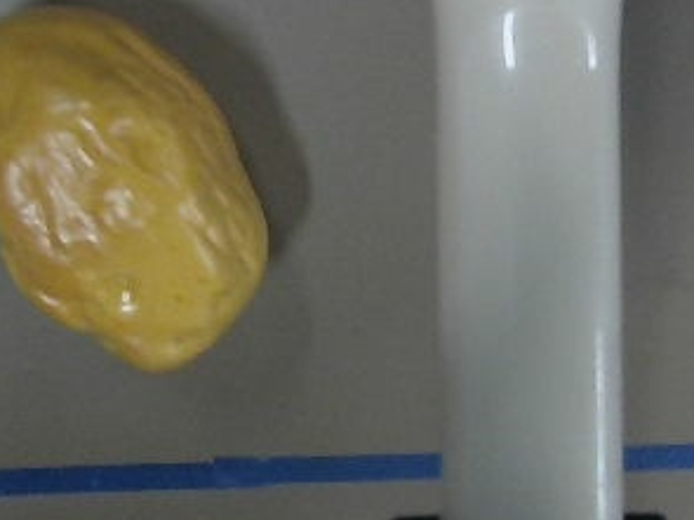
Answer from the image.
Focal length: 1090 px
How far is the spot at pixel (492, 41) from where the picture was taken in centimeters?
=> Roughly 13.5cm from the viewpoint.
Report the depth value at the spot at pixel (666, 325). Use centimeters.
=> I'd estimate 32.9cm.
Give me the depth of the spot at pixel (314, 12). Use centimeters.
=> Depth: 28.4cm.
